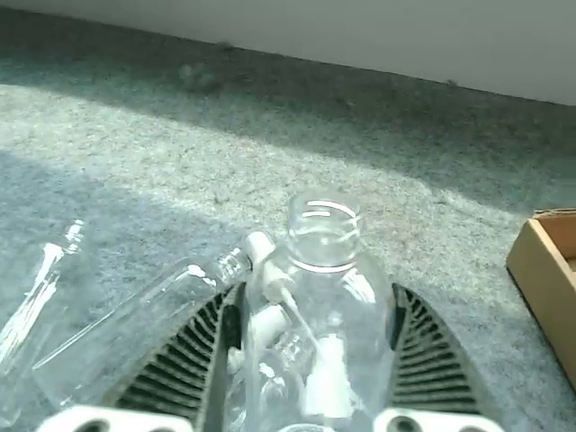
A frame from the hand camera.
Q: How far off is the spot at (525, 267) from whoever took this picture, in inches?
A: 9.3 inches
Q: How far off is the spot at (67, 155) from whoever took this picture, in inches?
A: 12.9 inches
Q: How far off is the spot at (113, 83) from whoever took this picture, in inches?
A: 16.0 inches
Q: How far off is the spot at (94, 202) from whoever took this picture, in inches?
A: 11.5 inches
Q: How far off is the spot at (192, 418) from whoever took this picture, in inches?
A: 3.1 inches
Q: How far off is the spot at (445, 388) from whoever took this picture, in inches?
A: 3.3 inches
